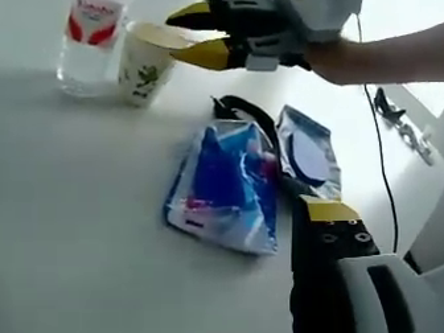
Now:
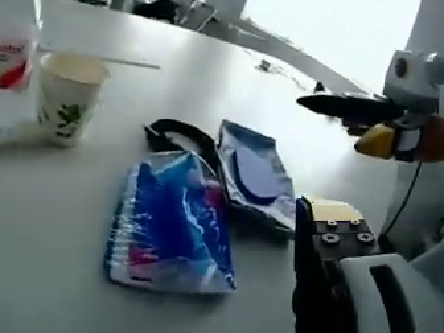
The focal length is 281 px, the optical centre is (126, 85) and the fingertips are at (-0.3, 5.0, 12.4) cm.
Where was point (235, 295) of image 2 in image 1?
[276, 255]
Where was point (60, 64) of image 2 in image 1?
[144, 30]
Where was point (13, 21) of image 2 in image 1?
out of view
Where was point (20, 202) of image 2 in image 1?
[95, 148]
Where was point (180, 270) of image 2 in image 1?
[230, 221]
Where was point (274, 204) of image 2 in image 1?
[321, 187]
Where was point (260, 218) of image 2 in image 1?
[307, 193]
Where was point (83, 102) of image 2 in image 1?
[162, 65]
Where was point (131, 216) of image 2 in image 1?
[193, 171]
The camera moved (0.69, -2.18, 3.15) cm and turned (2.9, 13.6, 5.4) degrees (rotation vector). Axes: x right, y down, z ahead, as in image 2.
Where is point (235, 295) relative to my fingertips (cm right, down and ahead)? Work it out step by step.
Same point in image 1: (276, 255)
Lens distortion: too large to triangulate
Depth by eye ≈ 16.7 cm
Right of the camera ≈ 8.9 cm
Down from the camera ≈ 17.1 cm
Offset = (right, down, depth) - fingertips = (8.9, 17.1, 16.7) - (-0.3, 5.0, 12.4) = (9.2, 12.1, 4.3) cm
Is that point where the fingertips would close? no
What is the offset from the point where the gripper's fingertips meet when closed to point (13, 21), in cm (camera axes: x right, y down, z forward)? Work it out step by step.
Same point in image 1: out of view, so can't triangulate
Depth by eye ≈ 20.5 cm
Right of the camera ≈ -8.9 cm
Down from the camera ≈ -5.0 cm
Offset = (right, down, depth) - fingertips = (-8.9, -5.0, 20.5) - (-0.3, 5.0, 12.4) = (-8.6, -10.0, 8.1) cm
Is that point where the fingertips would close? no
